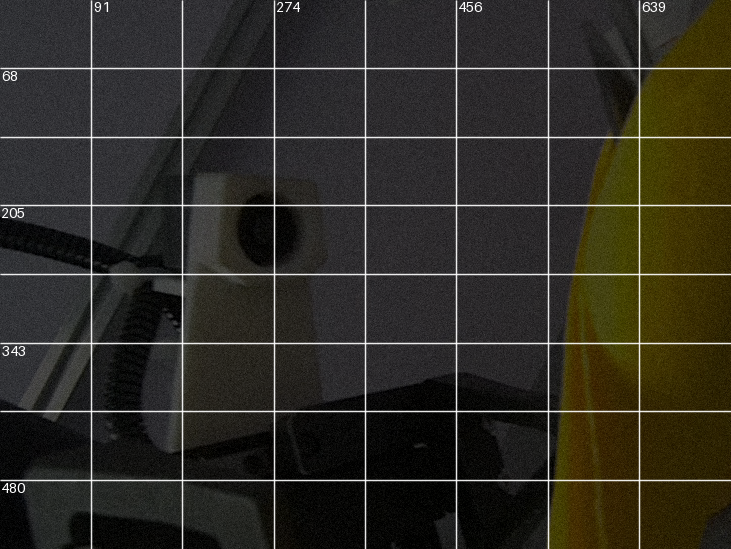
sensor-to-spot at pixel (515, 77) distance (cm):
70.4
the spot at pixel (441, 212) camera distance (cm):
70.8
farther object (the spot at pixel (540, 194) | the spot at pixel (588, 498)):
spot at pixel (540, 194)
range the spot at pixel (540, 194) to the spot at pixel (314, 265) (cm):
52.4
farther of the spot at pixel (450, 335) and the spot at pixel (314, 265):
spot at pixel (450, 335)
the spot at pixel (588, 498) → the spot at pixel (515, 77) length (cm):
67.4
